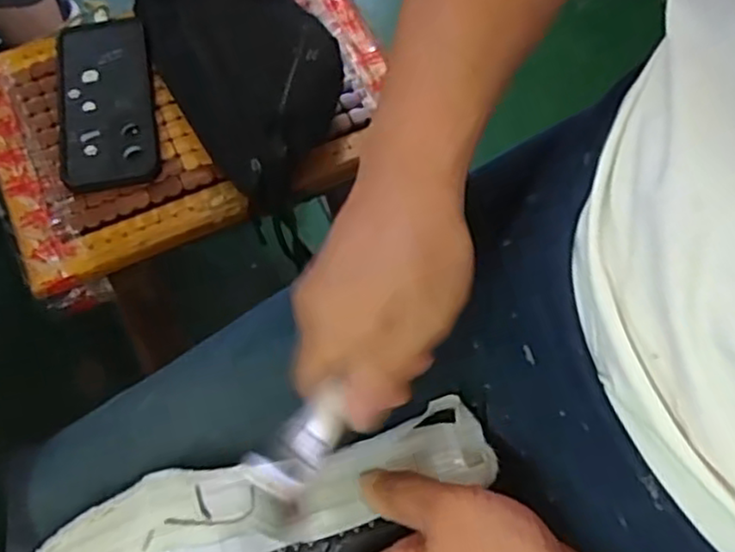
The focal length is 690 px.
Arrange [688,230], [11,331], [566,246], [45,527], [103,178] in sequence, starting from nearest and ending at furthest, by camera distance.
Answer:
[688,230] → [566,246] → [45,527] → [103,178] → [11,331]

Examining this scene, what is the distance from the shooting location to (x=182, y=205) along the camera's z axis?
21.76 inches

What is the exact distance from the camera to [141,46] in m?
0.600

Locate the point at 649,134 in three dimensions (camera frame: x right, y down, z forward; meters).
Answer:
(0.104, -0.052, 0.270)

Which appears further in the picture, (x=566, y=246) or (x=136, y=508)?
(x=136, y=508)

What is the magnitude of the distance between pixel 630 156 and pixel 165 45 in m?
0.395

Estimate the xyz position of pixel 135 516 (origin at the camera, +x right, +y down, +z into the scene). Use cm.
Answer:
(-12.3, 12.7, 35.6)

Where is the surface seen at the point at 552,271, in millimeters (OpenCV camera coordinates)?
(81, -2, 315)

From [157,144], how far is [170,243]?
0.083m

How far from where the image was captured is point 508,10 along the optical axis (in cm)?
31.9

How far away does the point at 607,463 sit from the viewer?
0.281 meters

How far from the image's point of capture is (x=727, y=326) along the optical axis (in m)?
0.237

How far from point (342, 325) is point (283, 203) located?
0.802ft

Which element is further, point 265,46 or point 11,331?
point 11,331

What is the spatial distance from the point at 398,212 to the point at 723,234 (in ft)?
0.405

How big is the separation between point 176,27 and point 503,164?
297 millimetres

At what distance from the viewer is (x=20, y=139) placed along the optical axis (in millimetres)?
570

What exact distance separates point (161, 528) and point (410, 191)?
21.0cm

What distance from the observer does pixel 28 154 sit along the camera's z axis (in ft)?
1.849

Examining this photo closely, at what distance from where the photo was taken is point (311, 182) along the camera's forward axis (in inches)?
22.70

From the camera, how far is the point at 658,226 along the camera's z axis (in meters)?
0.255

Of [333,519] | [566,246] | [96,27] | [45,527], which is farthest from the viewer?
[96,27]

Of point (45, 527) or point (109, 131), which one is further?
point (109, 131)
